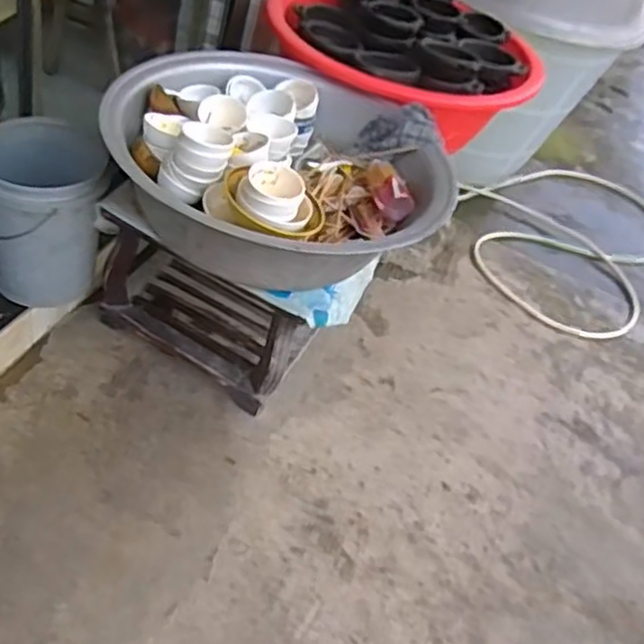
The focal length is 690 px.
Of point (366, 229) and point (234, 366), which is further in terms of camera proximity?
point (234, 366)

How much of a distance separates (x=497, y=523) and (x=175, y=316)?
990 mm

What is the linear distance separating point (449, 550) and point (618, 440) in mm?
705

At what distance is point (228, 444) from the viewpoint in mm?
1754

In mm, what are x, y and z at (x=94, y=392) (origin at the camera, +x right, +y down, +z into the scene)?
(-605, 187, 1713)

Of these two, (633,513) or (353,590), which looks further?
(633,513)

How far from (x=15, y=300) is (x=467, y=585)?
4.203 ft

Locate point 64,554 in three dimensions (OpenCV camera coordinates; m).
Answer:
(-0.573, 0.517, 1.425)

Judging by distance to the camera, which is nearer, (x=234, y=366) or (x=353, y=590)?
(x=353, y=590)

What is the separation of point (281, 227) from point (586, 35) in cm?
166.8

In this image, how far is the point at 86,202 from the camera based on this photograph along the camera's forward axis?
4.904 ft

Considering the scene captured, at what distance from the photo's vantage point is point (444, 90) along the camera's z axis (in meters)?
1.912

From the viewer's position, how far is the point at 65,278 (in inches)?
65.11

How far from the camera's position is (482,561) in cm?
177.3

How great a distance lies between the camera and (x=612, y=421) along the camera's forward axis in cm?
224.9

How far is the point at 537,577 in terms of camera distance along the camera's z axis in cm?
178.4

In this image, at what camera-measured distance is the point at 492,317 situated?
2.442m

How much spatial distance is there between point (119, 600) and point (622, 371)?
69.03 inches

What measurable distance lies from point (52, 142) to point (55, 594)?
1.004 meters

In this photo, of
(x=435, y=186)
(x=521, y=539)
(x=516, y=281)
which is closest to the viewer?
(x=435, y=186)

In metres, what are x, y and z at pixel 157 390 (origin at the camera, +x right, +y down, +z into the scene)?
(-0.457, 0.188, 1.805)

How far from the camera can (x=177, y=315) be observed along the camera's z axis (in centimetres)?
192.0

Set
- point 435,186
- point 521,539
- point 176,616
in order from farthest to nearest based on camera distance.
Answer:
point 521,539, point 435,186, point 176,616
